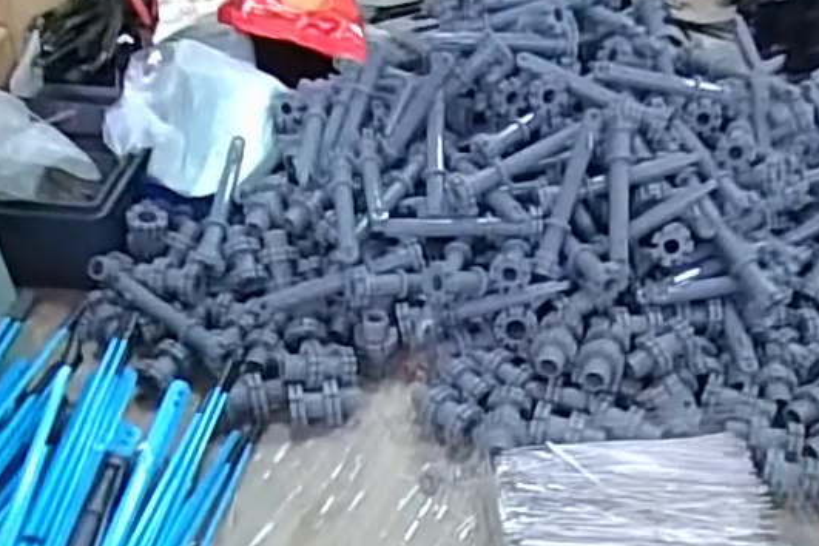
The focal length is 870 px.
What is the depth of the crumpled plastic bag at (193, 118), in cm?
55.1
